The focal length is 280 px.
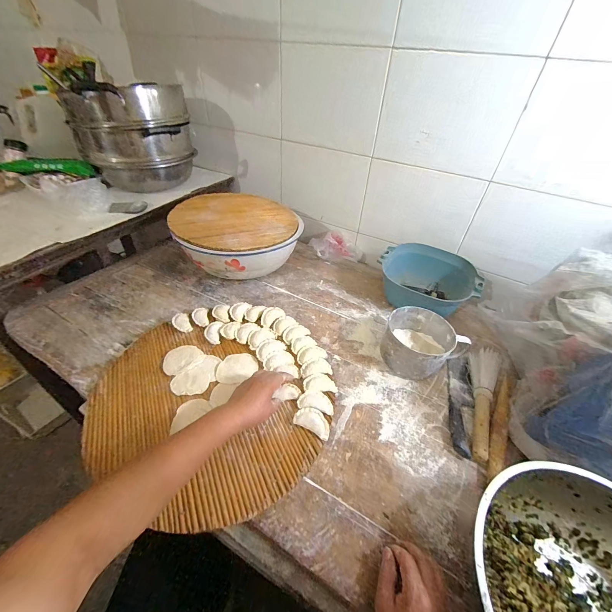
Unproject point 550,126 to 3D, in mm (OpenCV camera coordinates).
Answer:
(560, -411, 642)

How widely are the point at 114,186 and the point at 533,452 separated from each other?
1254 millimetres

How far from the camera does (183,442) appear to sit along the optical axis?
0.38 metres

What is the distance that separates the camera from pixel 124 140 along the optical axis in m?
0.83

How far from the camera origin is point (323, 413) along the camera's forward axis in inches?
20.76

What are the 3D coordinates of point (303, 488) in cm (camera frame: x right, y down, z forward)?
(-0.4, 28.8, 45.4)

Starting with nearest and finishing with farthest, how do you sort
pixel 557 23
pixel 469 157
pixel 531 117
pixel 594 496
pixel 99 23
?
pixel 594 496 < pixel 557 23 < pixel 531 117 < pixel 469 157 < pixel 99 23

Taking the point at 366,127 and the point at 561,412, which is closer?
the point at 561,412

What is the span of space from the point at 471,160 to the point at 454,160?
0.138 ft

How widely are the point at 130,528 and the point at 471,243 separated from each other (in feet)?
3.16

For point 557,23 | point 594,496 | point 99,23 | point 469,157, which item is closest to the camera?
point 594,496

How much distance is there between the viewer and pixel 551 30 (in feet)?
1.82

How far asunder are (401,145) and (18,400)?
1.55m

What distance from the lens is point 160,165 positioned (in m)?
0.92

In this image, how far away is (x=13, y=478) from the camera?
3.496ft

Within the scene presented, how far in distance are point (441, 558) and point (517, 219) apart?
2.602 ft

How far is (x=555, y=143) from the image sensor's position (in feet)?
2.14

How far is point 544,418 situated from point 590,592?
8.52 inches

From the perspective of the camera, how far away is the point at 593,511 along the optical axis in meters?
0.41

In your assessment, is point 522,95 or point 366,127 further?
point 366,127

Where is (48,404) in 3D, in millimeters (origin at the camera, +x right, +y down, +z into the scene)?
(-998, 382, 1118)

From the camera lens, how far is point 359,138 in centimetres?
84.0

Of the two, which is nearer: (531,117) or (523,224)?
(531,117)
